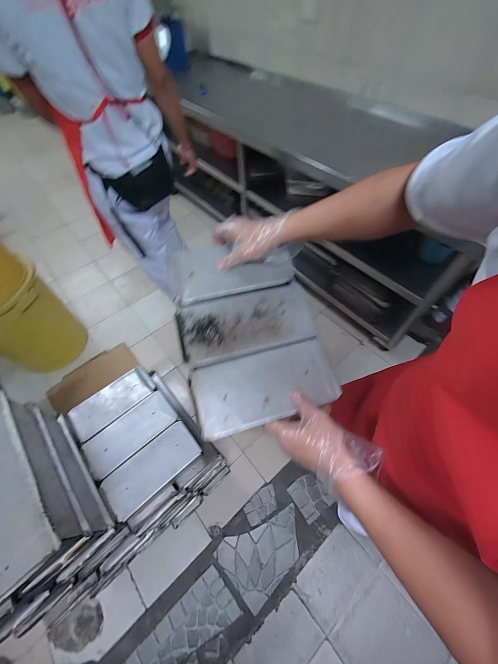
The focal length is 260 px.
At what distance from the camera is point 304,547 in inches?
41.70

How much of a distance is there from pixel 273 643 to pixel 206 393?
114.0 centimetres

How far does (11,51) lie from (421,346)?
1.993 meters

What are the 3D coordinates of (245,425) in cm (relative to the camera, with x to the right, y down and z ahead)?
(-0.5, 14.8, 41.0)

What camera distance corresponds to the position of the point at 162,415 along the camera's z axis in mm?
750

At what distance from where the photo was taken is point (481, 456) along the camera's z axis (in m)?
0.207

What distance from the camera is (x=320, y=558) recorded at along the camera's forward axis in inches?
40.96

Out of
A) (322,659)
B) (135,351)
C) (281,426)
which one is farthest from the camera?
(135,351)

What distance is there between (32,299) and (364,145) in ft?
5.882

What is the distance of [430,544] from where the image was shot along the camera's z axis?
29.2 centimetres

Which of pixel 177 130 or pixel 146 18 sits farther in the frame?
pixel 177 130

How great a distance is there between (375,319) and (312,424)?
119.3 centimetres

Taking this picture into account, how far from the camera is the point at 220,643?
3.028ft

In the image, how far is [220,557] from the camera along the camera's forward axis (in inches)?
40.72

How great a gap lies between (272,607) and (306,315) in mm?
1175

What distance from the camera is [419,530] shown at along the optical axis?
30.4 centimetres

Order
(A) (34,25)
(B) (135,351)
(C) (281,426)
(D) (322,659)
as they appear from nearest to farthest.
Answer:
(C) (281,426) → (A) (34,25) → (D) (322,659) → (B) (135,351)

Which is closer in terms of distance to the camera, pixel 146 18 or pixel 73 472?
pixel 73 472

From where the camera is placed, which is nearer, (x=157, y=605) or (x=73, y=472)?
(x=73, y=472)

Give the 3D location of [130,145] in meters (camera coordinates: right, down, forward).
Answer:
(-0.404, -0.638, 0.886)

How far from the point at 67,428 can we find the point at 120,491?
248 mm

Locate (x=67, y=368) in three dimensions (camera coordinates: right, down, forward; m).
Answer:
(-1.099, 0.223, 1.567)

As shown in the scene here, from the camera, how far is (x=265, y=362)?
0.449 meters
